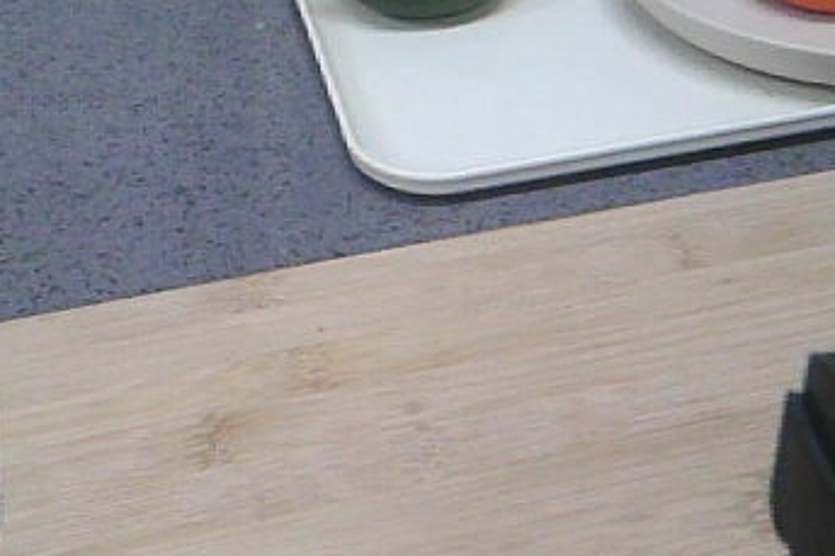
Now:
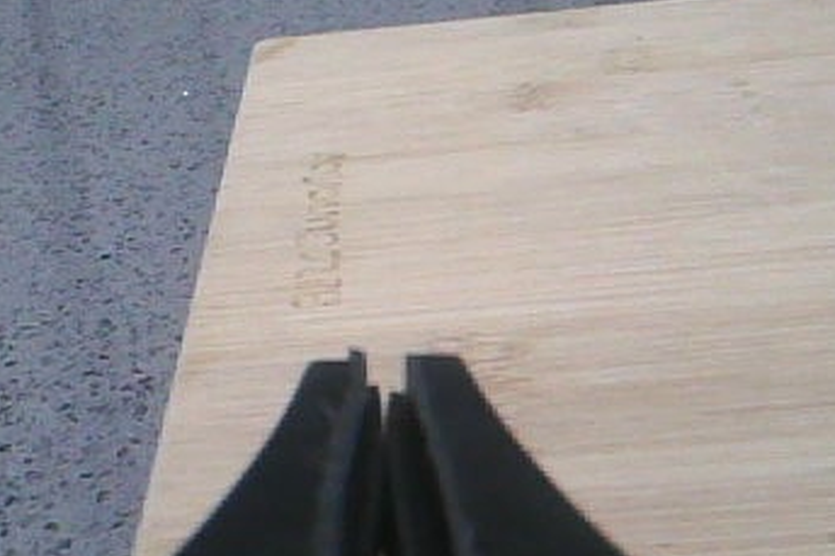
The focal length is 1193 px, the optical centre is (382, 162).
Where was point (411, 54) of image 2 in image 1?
[93, 361]
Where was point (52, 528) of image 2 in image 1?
out of view
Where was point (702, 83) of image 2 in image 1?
[380, 409]
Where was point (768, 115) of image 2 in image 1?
[438, 465]
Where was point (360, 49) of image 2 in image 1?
[38, 355]
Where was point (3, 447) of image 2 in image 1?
out of view
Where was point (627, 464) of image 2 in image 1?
out of view
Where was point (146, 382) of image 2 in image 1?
out of view
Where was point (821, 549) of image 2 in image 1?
out of view
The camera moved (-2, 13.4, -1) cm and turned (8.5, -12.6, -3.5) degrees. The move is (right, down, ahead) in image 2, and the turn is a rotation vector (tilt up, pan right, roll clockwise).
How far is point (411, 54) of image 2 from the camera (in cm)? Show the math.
Same point in image 1: (93, 361)
Lens distortion: small
Without the rotation = (93, 361) rotated by (-8.5, 12.6, 3.5) degrees = (339, 530)
Shift in y = 530 - 54 = 476 px
Pixels from centre = 530 - 162 = 368 px
Depth = (focal length * move down - pixels from centre * move ahead) / shift = (1193 * 13.4 - 368 * (-1)) / 476 = (15986.2 - (-368)) / 476 = 16354.2 / 476 = 34.4 cm
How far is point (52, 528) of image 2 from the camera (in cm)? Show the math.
Same point in image 1: out of view, so can't triangulate
Estimated depth ~ 21.0 cm
